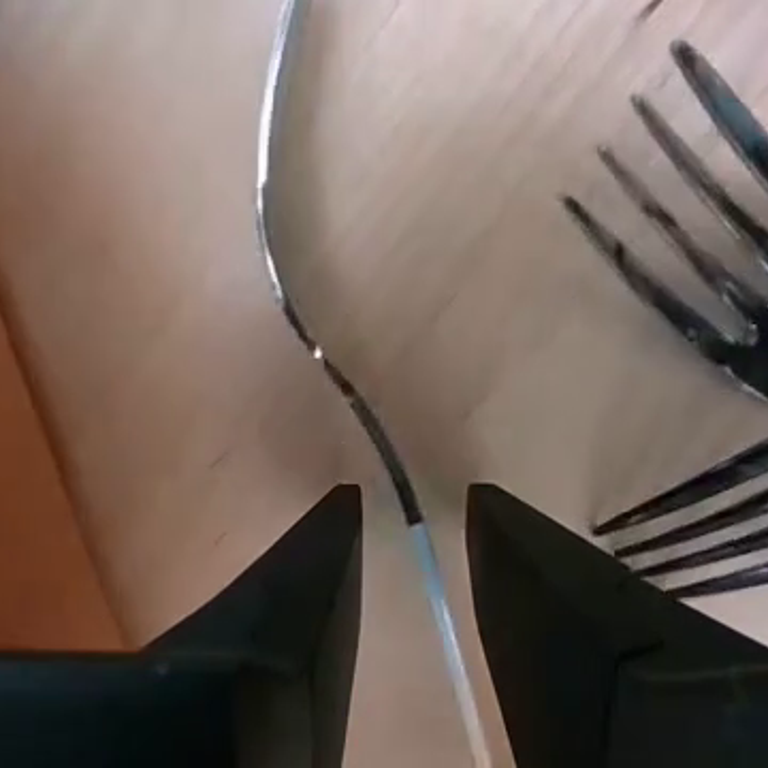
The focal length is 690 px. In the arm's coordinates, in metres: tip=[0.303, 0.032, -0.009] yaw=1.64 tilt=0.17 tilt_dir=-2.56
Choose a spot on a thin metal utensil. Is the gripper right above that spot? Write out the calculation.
Thin metal utensil: at (406, 493)
Where the gripper would land: (411, 502)
Gap right in the image ≈ -0.001 m
Gap up in the image ≈ 0.001 m
Image right, in the arm's axes = (cos(yaw), sin(yaw)) = (cos(1.64), sin(1.64)) = (-0.069, 0.998)
Image up, in the arm's axes = (-sin(yaw), cos(yaw)) = (-0.998, -0.069)
Move = gap right · image right + gap up · image up = -0.001 · (-0.069, 0.998) + 0.001 · (-0.998, -0.069) = (-0.001, -0.001) m
New position = tip + move = (0.303, 0.032) + (-0.001, -0.001) = (0.302, 0.031) m
Length of the move = √((-0.001)² + (-0.001)²) = 0.001 m
Lined up (within 0.02 m)? 0.001 < 0.02, so yes
